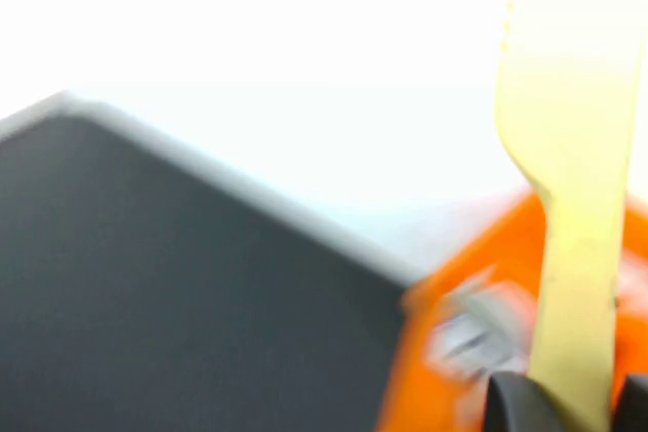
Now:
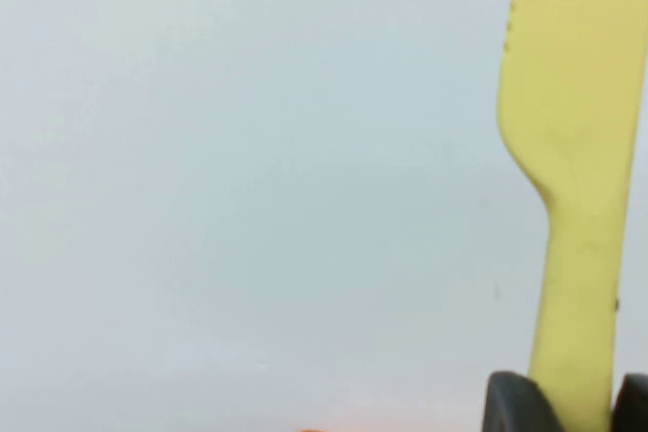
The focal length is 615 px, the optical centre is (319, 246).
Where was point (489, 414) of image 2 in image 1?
on the gripper
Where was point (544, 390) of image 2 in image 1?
on the gripper
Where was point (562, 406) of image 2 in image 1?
moved
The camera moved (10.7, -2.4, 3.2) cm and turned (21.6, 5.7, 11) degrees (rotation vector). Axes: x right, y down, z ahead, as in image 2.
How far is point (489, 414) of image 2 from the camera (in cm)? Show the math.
Same point in image 1: it moves with the camera, so can't triangulate
Depth by eye: about 11.2 cm
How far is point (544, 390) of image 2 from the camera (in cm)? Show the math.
Same point in image 1: it moves with the camera, so can't triangulate
Depth by eye: about 11.3 cm
